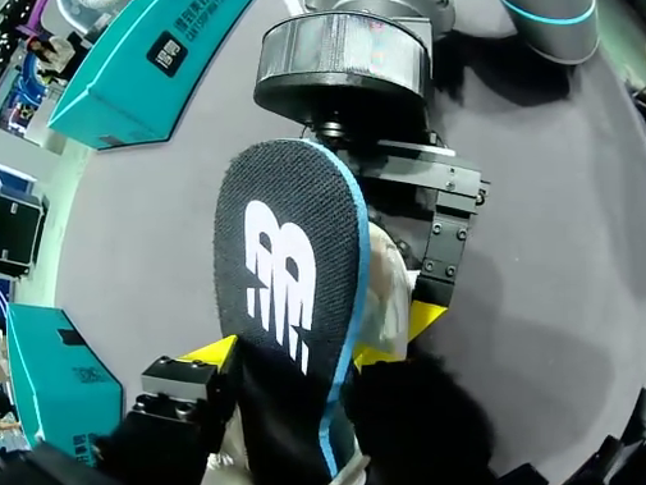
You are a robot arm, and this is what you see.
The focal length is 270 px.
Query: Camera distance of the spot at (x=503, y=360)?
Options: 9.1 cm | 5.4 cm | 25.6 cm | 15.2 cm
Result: 15.2 cm
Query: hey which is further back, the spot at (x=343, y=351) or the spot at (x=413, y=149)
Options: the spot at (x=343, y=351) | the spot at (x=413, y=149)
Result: the spot at (x=413, y=149)
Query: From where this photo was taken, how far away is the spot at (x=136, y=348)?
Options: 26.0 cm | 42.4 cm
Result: 26.0 cm
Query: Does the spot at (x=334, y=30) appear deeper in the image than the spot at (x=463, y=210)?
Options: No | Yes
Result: No
